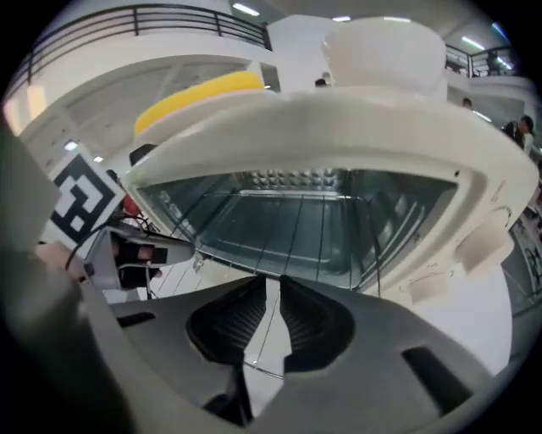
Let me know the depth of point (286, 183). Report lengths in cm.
I'd say 34.4 cm.
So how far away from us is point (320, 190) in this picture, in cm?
That's 32.4 cm.
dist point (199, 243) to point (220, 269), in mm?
Just about 72 mm.
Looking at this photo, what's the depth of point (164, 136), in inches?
About 3.3 in from the camera.
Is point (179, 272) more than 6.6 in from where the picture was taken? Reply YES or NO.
YES
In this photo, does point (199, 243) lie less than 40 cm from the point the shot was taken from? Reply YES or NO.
YES
